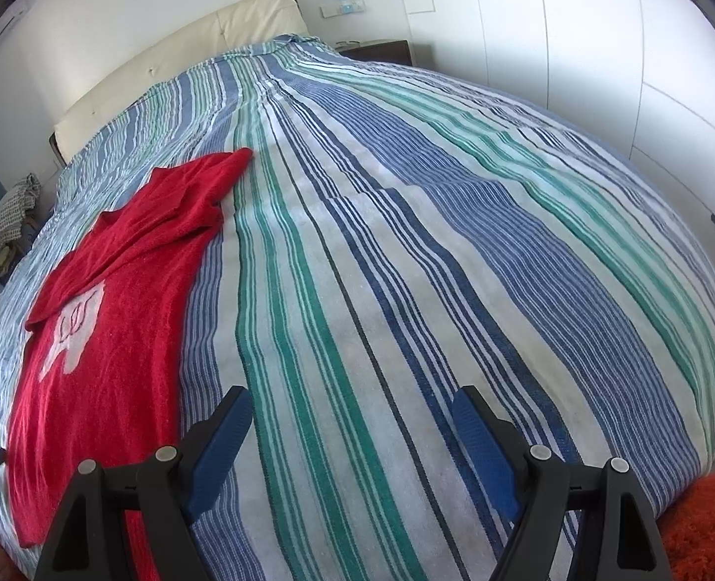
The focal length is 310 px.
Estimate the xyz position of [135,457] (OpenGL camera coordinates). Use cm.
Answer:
(-11.3, -8.3, -10.8)

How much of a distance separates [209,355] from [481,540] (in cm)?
15.2

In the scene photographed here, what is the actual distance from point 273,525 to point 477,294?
132 millimetres

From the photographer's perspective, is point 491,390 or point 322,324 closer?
point 491,390

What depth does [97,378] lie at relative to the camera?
0.15m

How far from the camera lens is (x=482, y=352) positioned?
11.6cm

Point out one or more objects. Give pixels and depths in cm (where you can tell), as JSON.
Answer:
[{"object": "cream padded headboard", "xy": [189, 62]}, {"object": "dark nightstand", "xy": [377, 49], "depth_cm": 114.5}, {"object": "wide bed", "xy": [447, 265], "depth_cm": 14.7}]

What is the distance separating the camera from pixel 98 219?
35.4 cm

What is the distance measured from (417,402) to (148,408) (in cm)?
13.7

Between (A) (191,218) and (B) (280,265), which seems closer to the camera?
(B) (280,265)

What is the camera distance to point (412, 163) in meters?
0.21

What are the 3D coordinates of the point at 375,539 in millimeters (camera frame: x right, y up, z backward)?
(7, -86, -81)

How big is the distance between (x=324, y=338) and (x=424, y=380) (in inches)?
1.95

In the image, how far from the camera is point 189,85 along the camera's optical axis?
1.00m

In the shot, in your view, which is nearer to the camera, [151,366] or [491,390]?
[491,390]

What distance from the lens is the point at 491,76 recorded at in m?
0.97

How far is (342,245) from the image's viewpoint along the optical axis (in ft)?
0.57

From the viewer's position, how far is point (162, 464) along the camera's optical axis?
0.06 m
